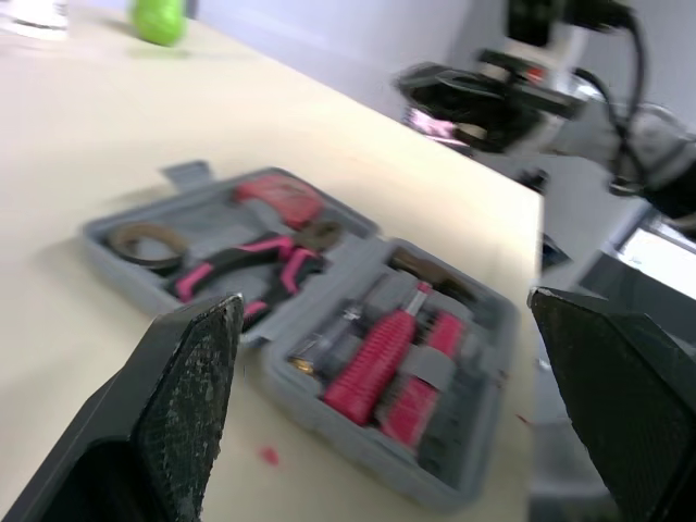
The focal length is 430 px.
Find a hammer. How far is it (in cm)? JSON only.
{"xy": [446, 283], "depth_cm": 32.6}
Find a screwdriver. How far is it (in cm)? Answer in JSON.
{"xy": [353, 394], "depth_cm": 20.4}
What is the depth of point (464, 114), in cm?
27.2
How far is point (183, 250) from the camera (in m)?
0.243
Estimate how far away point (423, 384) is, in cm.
22.6
